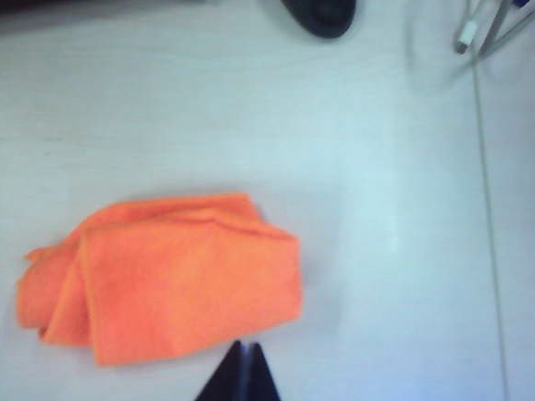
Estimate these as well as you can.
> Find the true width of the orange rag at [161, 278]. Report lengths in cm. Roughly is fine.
approximately 10cm
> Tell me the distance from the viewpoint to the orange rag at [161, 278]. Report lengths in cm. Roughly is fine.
approximately 25cm
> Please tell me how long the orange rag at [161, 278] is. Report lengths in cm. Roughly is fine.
approximately 16cm
